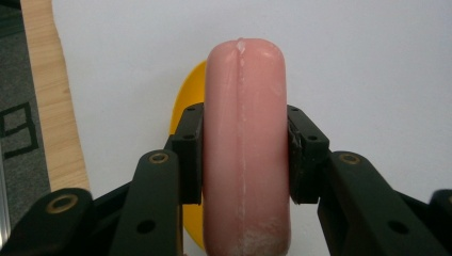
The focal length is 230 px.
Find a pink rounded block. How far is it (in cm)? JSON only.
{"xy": [245, 181], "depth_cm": 7.0}
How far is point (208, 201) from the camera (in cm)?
7.6
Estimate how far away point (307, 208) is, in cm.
18.8
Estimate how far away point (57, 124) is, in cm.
19.9
